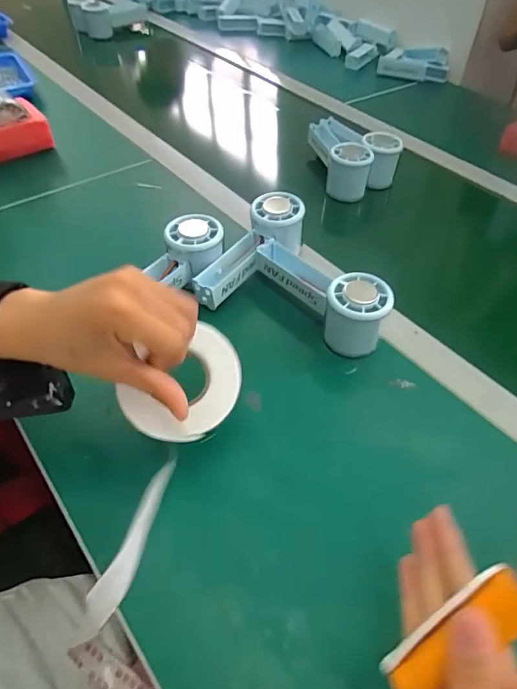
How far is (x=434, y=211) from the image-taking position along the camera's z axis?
835mm

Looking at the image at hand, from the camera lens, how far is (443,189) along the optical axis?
784mm

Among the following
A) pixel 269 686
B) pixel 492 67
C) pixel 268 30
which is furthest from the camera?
pixel 268 30

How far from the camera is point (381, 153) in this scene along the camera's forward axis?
55.8 cm

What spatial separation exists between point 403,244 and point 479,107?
1.081 feet

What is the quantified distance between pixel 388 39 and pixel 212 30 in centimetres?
44.1

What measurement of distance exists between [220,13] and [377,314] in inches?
41.35

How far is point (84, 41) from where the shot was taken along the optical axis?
102.4 cm

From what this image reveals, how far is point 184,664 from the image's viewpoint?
257 mm

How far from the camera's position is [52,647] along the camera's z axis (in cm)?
39.5

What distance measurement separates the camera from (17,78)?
79.4 cm

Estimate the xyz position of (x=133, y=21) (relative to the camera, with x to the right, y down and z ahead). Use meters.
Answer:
(-0.300, -0.793, 1.058)

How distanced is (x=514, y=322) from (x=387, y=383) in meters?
0.745

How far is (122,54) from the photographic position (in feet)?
3.395

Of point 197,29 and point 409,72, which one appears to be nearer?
point 409,72

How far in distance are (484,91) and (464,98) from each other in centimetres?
4.0

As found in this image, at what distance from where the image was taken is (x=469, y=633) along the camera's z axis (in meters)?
0.168

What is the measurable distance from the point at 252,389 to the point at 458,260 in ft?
2.385

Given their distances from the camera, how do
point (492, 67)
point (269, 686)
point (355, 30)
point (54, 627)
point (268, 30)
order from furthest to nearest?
1. point (268, 30)
2. point (355, 30)
3. point (492, 67)
4. point (54, 627)
5. point (269, 686)

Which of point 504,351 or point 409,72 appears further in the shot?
point 504,351

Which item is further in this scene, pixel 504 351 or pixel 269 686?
pixel 504 351

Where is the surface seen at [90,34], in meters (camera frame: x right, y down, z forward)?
(-0.385, -0.722, 1.013)

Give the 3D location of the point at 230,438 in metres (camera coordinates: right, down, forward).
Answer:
(-0.021, 0.074, 0.348)
